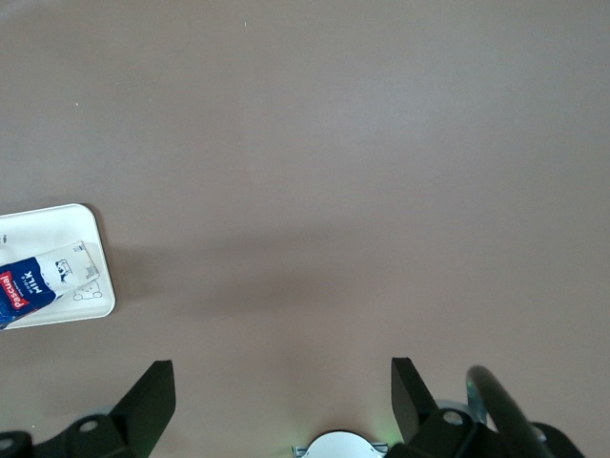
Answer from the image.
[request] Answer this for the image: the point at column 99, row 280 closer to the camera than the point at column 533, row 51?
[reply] No.
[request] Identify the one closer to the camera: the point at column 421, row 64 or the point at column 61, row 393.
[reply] The point at column 421, row 64 is closer.
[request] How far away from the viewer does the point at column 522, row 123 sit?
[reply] 58.9 cm.
